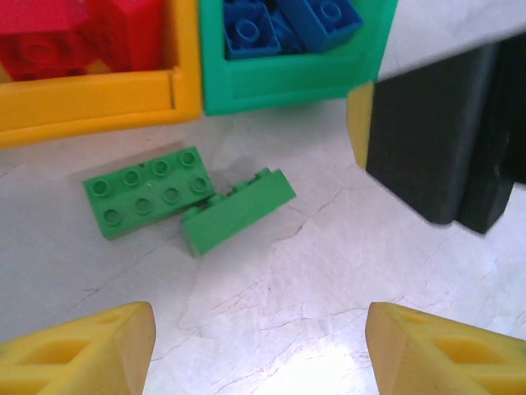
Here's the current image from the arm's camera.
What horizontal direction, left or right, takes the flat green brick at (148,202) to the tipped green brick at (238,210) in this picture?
right
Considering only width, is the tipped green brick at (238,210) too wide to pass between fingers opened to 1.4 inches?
no
